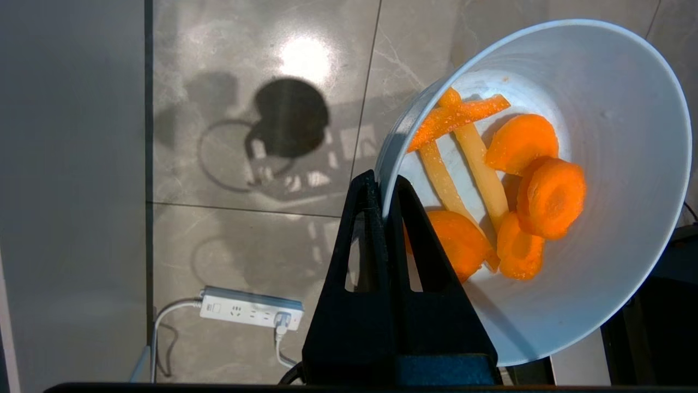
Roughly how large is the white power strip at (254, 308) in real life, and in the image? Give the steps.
True span ≈ 20.9 cm
Edge pixels: (202, 301), (302, 316)
Span in the image = √((302 - 202)² + (316 - 301)²) = 101 px
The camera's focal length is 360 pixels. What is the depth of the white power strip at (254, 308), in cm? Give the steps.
Depth = focal length · true span / span in the image = 360 · 20.9 / 101 = 74.5 cm
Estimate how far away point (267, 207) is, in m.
0.707
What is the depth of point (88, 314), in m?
0.397
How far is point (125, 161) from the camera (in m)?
0.465
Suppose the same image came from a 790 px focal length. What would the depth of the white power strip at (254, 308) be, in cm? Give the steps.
Depth = focal length · true span / span in the image = 790 · 20.9 / 101 = 163.5 cm
